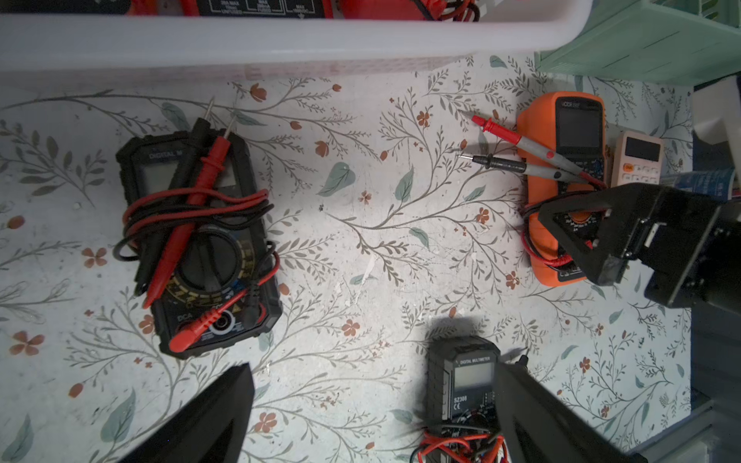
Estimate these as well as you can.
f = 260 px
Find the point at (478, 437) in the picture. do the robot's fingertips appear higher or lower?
The robot's fingertips are higher in the picture.

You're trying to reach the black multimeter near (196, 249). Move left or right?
Confirmed: left.

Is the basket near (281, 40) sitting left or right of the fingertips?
From what I can see, left.

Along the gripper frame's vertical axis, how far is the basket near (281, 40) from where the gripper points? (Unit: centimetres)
I'd say 10.3 cm up.

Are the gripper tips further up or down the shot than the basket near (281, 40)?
The gripper tips are further down in the shot.

